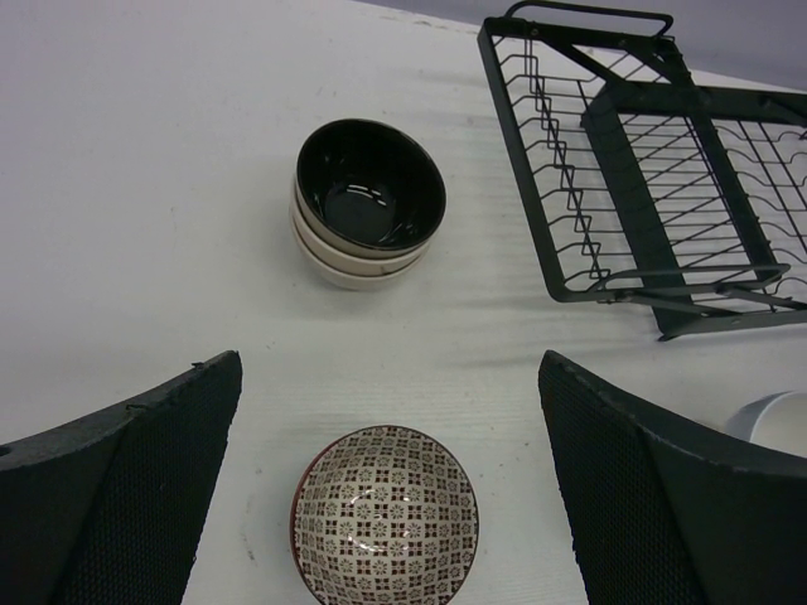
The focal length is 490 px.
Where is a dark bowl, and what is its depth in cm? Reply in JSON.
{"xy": [371, 185], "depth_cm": 40.2}
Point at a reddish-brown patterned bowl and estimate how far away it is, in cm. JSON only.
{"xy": [385, 517], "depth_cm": 34.7}
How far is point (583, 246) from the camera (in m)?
0.521
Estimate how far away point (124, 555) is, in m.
0.090
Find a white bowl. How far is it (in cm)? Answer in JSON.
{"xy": [368, 267], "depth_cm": 36.0}
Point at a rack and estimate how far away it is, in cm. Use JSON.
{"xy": [637, 189], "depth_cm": 49.6}
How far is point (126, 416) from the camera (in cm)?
9.6
